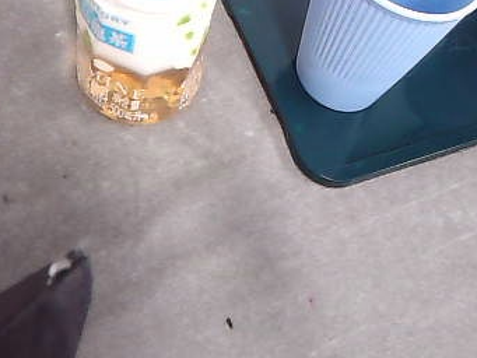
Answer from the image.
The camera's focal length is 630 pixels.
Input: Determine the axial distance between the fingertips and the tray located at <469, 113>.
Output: 27.9 centimeters
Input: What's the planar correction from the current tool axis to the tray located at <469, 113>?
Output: 10.1 centimeters to the right; 7.3 centimeters down
